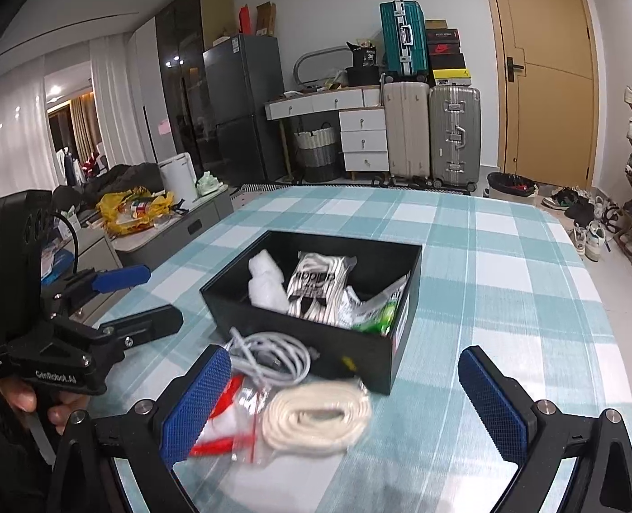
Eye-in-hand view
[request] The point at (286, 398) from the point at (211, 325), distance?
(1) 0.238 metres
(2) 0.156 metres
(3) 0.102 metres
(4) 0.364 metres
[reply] (2)
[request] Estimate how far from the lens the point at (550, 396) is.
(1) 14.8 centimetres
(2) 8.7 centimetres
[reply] (1)
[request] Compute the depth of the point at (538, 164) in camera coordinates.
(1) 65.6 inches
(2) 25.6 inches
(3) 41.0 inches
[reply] (1)
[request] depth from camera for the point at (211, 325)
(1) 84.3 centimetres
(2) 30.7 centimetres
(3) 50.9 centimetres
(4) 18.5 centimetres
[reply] (2)
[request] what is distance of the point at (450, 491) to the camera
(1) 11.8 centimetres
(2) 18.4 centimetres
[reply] (1)
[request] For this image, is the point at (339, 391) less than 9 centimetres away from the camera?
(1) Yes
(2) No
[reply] (2)
